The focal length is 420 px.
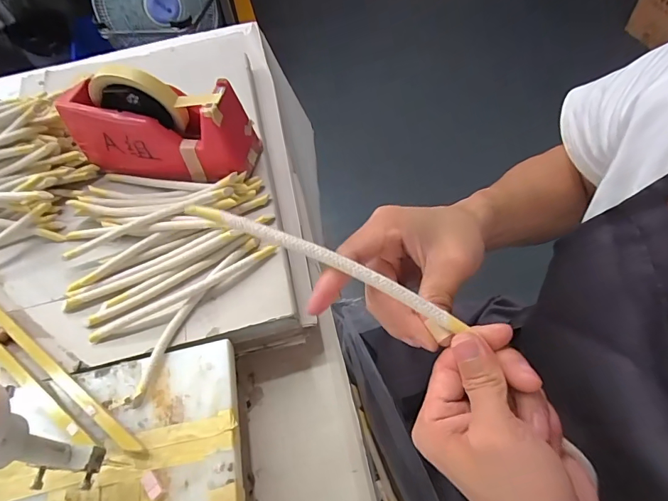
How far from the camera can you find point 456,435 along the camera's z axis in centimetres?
23.9

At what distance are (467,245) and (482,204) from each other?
0.199 feet

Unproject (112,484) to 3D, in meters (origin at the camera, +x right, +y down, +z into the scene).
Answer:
(-0.171, 0.180, 0.324)

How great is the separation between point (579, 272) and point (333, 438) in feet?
0.82

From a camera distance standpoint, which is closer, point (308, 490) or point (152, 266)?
point (308, 490)

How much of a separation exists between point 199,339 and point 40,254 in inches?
8.51

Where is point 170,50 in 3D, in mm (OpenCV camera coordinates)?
(-269, -329, 690)

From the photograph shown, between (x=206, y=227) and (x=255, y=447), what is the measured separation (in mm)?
216

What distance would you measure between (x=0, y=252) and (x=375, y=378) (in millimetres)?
429

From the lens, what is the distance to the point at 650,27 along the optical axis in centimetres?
162.8

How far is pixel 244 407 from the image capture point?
40.9 cm

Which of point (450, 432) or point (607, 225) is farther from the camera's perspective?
point (607, 225)

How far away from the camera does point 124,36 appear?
1358 millimetres

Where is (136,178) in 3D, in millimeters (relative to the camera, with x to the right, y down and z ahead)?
(-230, -84, 489)

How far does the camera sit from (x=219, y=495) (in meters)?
0.31

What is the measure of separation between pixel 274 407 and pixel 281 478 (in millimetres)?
62

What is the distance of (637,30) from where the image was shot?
171.0 centimetres

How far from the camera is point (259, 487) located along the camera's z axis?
370mm

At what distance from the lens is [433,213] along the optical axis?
304mm

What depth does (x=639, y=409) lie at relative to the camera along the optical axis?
0.833ft

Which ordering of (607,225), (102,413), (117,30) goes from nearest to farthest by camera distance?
(607,225) < (102,413) < (117,30)

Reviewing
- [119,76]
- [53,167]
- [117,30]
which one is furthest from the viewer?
[117,30]

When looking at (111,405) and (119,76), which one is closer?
(111,405)
